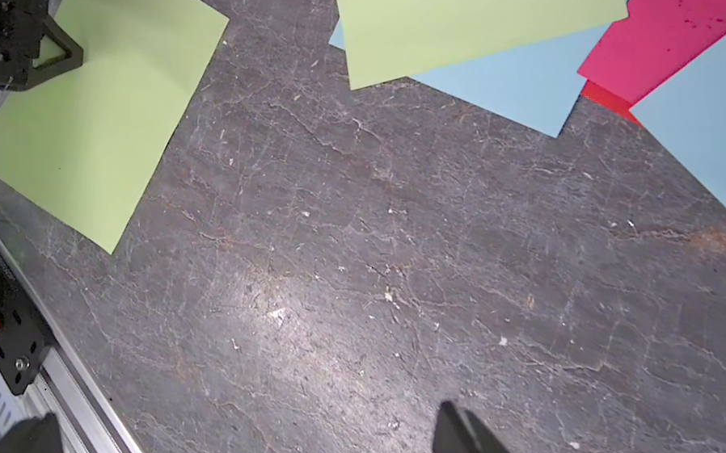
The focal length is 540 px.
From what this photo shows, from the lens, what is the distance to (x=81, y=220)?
446mm

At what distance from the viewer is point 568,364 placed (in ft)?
1.043

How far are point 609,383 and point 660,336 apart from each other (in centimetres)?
3.2

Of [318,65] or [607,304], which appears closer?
[607,304]

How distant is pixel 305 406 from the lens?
369 millimetres

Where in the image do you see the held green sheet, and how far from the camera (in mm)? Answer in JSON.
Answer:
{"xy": [101, 97], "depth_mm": 437}

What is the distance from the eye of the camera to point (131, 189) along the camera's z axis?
0.424 m

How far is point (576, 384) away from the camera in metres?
0.317

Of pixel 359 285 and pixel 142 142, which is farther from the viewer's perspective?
pixel 142 142

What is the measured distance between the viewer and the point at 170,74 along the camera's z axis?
0.408 m

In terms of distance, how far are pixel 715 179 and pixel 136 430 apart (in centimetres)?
40.0

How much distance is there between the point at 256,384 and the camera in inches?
15.04

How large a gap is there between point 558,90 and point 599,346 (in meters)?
0.123

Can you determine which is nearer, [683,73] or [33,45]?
[683,73]

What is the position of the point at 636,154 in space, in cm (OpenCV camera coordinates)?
(12.9, -3.6, 30.5)

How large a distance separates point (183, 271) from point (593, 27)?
303 mm

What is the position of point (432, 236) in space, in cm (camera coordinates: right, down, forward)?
(3.6, 0.3, 34.0)

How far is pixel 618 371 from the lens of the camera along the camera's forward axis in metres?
0.310
